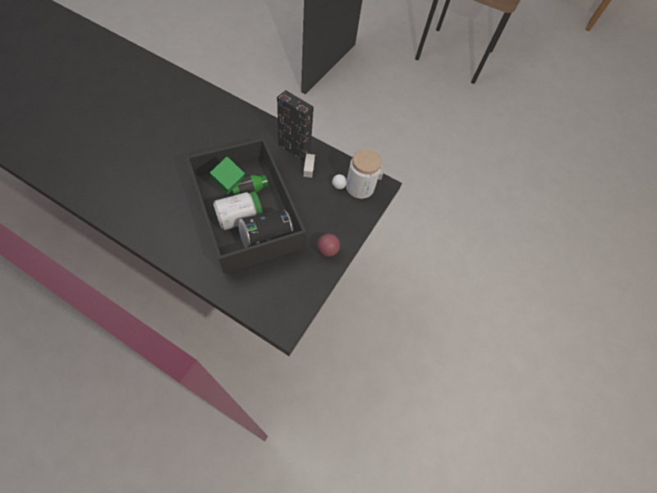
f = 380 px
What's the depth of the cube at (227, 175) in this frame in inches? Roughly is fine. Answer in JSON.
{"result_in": 35}
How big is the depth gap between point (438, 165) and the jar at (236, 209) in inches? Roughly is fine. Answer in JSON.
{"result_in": 44}
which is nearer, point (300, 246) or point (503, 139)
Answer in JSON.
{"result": "point (300, 246)"}
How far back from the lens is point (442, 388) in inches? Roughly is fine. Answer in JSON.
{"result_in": 57}
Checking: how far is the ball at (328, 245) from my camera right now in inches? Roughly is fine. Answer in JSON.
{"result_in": 35}
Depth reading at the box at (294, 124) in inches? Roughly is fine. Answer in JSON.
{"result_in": 38}
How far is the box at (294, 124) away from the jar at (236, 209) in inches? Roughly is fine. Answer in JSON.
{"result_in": 11}
